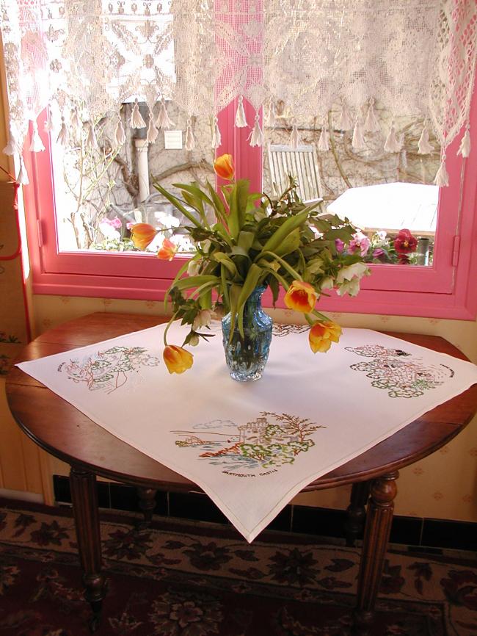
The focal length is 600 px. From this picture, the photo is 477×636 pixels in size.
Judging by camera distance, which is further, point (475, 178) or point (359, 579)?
point (475, 178)

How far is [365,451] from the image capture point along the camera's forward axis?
1.10 meters

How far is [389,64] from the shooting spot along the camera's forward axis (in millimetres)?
1479

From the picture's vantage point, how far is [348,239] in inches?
50.4

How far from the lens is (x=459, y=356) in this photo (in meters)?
1.56

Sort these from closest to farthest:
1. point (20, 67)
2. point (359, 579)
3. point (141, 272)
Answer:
1. point (359, 579)
2. point (20, 67)
3. point (141, 272)

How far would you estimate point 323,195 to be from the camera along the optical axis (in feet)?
5.79

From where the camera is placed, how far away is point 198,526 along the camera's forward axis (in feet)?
6.73

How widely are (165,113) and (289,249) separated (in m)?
0.60

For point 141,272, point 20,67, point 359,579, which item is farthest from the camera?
point 141,272

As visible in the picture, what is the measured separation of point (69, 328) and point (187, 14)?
920 mm

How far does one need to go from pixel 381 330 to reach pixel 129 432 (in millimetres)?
931

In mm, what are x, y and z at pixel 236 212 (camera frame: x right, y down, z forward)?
(-4, -231, 1307)

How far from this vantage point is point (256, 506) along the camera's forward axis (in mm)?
961

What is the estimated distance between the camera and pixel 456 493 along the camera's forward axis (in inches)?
75.0

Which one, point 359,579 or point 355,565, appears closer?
point 359,579

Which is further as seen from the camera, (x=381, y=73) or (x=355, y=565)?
(x=355, y=565)

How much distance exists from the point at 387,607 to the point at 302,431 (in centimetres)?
84

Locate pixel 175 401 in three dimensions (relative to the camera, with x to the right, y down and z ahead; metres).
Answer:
(-0.14, 0.18, 1.29)

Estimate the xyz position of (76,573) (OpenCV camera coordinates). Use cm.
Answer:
(-49, 78, 180)

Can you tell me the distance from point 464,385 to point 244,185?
2.22 feet

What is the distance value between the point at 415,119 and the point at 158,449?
113cm

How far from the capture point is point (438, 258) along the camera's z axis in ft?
5.71
